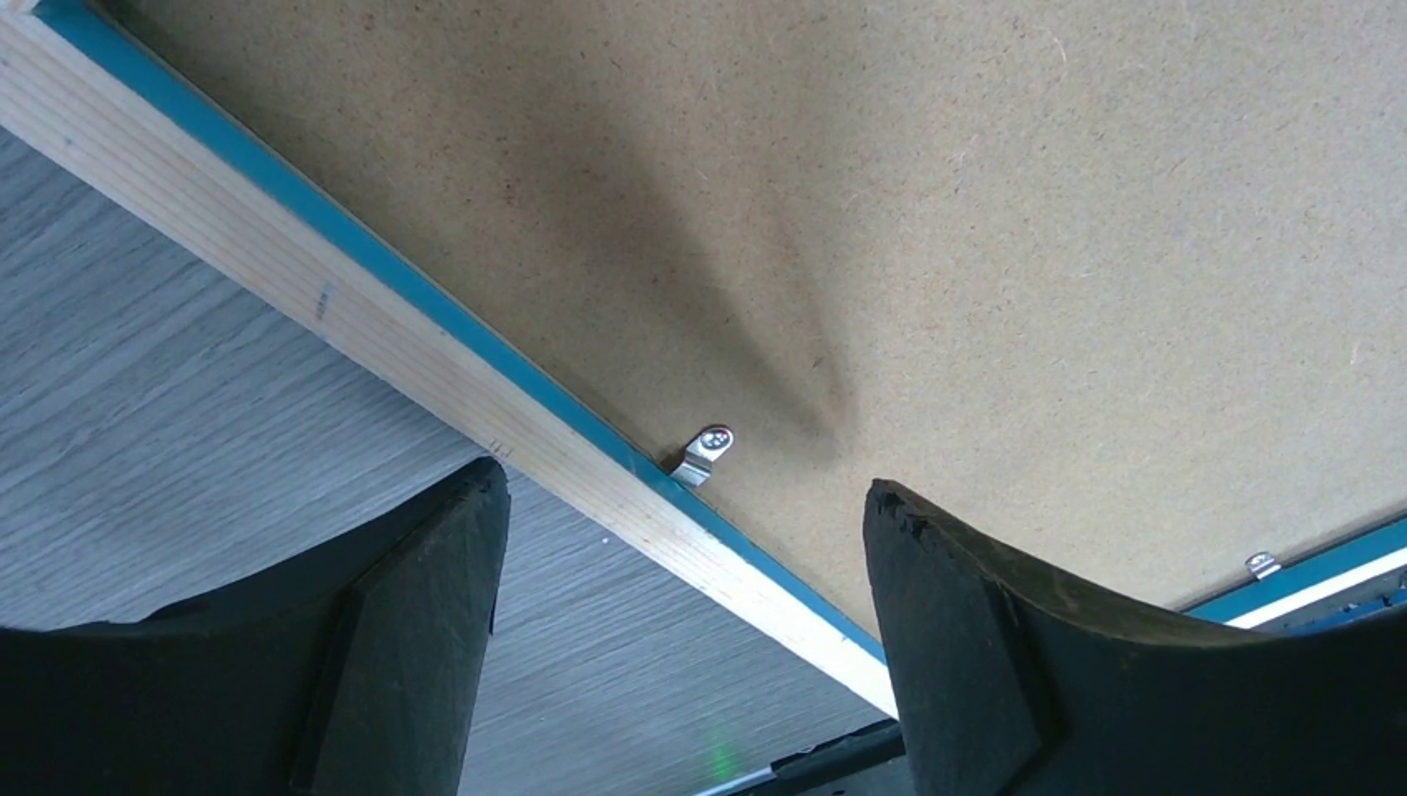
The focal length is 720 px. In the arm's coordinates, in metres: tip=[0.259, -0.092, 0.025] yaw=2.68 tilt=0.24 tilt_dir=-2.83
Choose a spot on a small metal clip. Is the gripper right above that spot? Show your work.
Small metal clip: at (710, 443)
Going straight down, the gripper lands at: (682, 459)
Offset right in the image: about 0.007 m
Offset up in the image: about 0.001 m
Image right, in the arm's axes = (cos(yaw), sin(yaw)) = (cos(2.68), sin(2.68)) = (-0.895, 0.445)
Image up, in the arm's axes = (-sin(yaw), cos(yaw)) = (-0.445, -0.895)
Move = offset right * image right + offset up * image up = 0.007 * (-0.895, 0.445) + 0.001 * (-0.445, -0.895) = (-0.007, 0.002) m
Goal = tip + move = (0.259, -0.092) + (-0.007, 0.002) = (0.252, -0.090) m
Length of the move = sqrt((-0.007)^2 + 0.002^2) = 0.007 m
Lined up (within 0.02 m)? 0.007 < 0.02, so yes
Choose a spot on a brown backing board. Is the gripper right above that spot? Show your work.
Brown backing board: at (974, 244)
Going straight down, the gripper lands at: (682, 459)
Offset right in the image: about 0.056 m
Offset up in the image: about 0.048 m
Image right, in the arm's axes = (cos(yaw), sin(yaw)) = (cos(2.68), sin(2.68)) = (-0.895, 0.445)
Image up, in the arm's axes = (-sin(yaw), cos(yaw)) = (-0.445, -0.895)
Move = offset right * image right + offset up * image up = 0.056 * (-0.895, 0.445) + 0.048 * (-0.445, -0.895) = (-0.071, -0.018) m
Goal = tip + move = (0.259, -0.092) + (-0.071, -0.018) = (0.188, -0.110) m
Length of the move = sqrt((-0.071)^2 + (-0.018)^2) = 0.073 m
Lined up (within 0.02 m)? 0.073 >= 0.02, so no
